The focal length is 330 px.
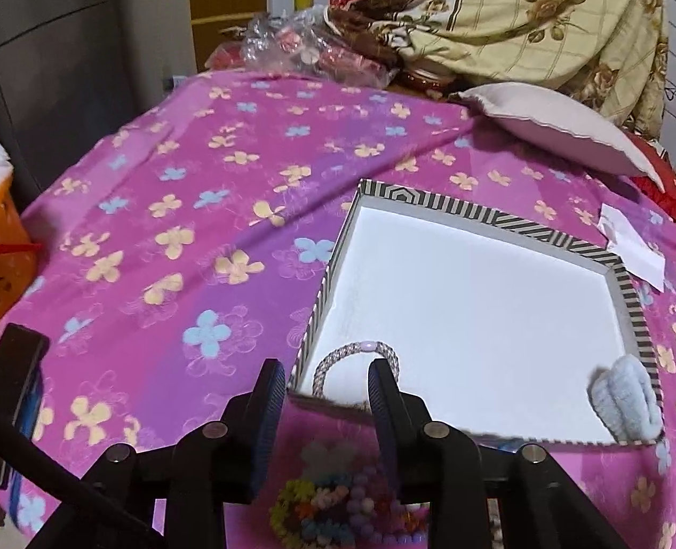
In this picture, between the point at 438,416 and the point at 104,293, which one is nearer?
the point at 438,416

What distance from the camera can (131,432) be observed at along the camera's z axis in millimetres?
183

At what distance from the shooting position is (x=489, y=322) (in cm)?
26.5

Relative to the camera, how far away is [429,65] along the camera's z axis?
0.699m

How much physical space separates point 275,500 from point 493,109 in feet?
1.788

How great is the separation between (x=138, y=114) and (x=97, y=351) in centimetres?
157.9

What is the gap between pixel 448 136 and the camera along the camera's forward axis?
1.612 feet

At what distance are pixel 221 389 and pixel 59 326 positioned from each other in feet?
0.602

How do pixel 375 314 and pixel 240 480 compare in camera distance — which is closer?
pixel 240 480

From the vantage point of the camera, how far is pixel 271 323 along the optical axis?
0.835 feet

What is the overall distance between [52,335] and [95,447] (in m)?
0.124

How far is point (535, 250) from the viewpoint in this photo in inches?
12.86

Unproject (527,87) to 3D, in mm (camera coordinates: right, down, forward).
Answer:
(355, -349, 462)

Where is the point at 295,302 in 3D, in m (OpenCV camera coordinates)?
(-0.035, 0.023, 0.269)

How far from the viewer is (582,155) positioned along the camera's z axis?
449mm

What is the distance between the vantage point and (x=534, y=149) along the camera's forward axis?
0.519 m

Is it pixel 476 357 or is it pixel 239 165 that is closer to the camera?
pixel 476 357

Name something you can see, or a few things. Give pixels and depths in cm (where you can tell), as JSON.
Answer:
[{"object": "striped box", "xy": [488, 217], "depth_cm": 31.9}, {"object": "fluffy white scrunchie", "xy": [627, 401]}, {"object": "dark phone", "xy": [16, 390]}, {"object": "pink flowered bedspread", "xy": [179, 225], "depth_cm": 32.1}, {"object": "beaded bracelet", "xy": [355, 356]}]
